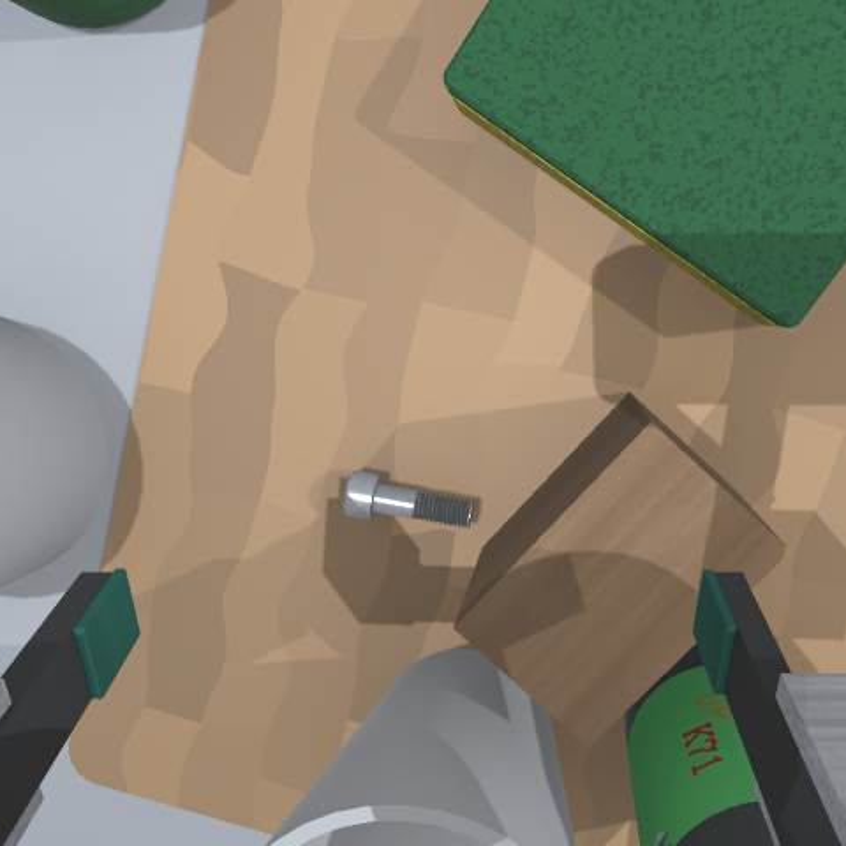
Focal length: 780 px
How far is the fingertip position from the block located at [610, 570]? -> 1.7 in.
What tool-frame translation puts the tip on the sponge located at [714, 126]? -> Right 2.5 in, up 2.7 in, forward 3.0 in.
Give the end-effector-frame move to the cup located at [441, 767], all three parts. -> Right 0.1 in, down 1.6 in, forward 0.0 in.
